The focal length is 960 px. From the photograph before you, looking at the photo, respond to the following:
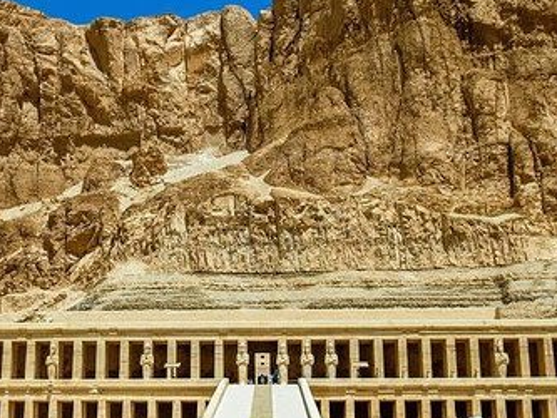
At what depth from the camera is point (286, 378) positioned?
6258cm

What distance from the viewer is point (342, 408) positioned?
187ft

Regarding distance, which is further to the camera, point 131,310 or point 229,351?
point 131,310

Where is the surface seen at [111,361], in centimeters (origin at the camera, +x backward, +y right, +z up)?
(-6384, -1124, -1029)

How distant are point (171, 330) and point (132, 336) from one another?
2.50 metres

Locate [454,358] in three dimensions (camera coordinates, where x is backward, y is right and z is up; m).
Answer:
(-59.92, 10.81, -9.27)

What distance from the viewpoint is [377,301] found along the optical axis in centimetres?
8027

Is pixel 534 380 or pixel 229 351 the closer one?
pixel 534 380

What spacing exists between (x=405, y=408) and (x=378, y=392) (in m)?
3.31

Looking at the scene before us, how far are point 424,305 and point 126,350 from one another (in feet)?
93.0

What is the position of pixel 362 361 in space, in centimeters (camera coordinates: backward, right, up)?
(-6461, 557, -1027)

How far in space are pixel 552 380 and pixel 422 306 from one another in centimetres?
2478

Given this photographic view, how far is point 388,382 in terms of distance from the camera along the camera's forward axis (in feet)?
176

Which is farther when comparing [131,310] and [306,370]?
[131,310]

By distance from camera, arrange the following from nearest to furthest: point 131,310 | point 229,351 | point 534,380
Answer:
point 534,380 < point 229,351 < point 131,310

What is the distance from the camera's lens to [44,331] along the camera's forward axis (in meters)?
60.6

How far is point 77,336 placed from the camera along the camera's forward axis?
60.5 meters

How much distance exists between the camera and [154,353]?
2557 inches

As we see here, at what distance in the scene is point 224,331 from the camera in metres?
61.4

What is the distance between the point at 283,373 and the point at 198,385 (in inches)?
306

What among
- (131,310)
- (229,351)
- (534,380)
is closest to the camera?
(534,380)

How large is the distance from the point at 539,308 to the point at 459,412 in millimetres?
22621

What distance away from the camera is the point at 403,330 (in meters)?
60.2
